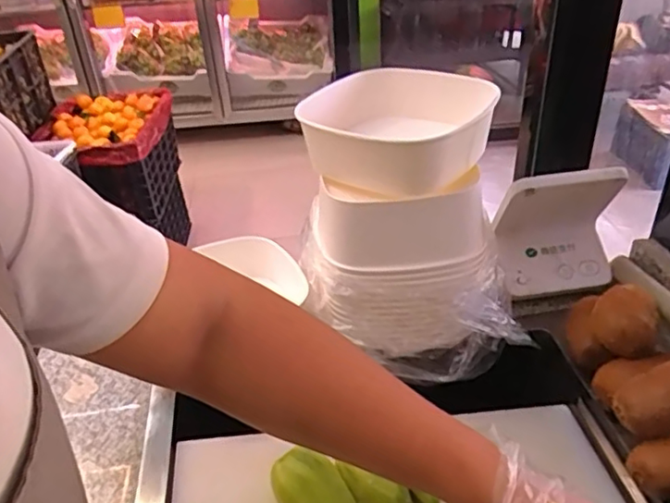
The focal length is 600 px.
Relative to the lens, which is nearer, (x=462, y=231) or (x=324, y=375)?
(x=324, y=375)

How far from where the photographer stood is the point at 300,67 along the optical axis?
281.1 cm

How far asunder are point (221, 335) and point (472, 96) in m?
0.354

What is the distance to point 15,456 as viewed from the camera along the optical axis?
0.238 meters

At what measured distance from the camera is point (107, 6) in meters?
2.550

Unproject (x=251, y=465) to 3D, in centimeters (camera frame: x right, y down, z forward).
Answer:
(-7.0, 17.9, 50.2)

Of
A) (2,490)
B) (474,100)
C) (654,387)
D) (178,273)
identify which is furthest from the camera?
(474,100)

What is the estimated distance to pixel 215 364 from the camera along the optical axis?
0.365m

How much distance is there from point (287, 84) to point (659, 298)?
2488 millimetres

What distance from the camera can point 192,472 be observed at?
496 millimetres

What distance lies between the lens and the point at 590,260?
62.3 centimetres

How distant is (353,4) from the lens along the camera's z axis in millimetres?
2594

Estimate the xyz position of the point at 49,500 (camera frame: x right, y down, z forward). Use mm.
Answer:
(-125, 109, 263)

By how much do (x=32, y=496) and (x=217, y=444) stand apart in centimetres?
28.2

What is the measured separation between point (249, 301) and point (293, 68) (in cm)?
260.6

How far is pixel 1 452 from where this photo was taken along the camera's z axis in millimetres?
232

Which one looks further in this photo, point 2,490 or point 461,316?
point 461,316

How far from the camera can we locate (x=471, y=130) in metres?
0.502

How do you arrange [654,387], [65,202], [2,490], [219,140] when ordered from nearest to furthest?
[2,490] → [65,202] → [654,387] → [219,140]

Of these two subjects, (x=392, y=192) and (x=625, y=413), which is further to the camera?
(x=392, y=192)

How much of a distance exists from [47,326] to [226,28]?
2.678 metres

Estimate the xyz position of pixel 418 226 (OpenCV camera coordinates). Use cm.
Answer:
(8.1, -2.4, 57.7)

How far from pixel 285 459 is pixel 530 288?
0.302 metres
